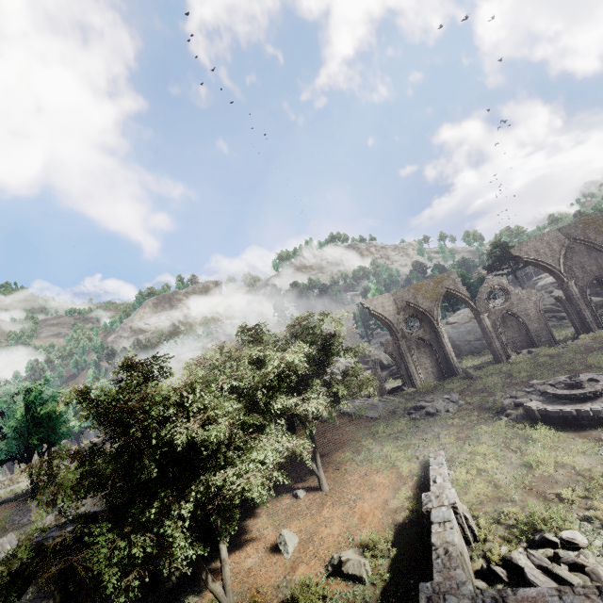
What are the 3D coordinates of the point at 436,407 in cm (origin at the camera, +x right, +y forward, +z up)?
(970, 2164, -761)

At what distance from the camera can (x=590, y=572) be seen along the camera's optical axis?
26.8ft

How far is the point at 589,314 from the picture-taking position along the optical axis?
26812 mm

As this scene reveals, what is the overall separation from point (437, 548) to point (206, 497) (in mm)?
7155

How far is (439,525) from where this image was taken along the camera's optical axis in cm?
1002

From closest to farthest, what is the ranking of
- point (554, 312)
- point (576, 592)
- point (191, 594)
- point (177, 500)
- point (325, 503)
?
point (576, 592), point (177, 500), point (191, 594), point (325, 503), point (554, 312)

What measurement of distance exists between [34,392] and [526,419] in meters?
40.9

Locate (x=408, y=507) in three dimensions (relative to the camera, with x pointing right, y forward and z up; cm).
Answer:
(471, 1328, -907)

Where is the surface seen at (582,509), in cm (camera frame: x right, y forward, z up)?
(995, 1066, -735)

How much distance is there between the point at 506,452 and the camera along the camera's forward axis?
15016mm

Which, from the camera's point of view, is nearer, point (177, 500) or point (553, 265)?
point (177, 500)

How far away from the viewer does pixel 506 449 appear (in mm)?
15227

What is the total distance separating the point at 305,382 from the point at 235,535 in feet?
27.8

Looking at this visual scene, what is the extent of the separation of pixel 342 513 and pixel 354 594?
13.9ft

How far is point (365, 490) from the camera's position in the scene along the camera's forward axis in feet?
51.9

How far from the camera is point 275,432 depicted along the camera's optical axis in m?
15.2

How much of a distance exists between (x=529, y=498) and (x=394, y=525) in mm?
5398

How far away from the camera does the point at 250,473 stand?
9.70m

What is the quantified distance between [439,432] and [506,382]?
8.06 m

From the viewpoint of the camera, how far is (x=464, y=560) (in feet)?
29.8

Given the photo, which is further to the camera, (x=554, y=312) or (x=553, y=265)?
(x=554, y=312)

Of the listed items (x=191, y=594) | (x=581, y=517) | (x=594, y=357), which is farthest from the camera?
(x=594, y=357)
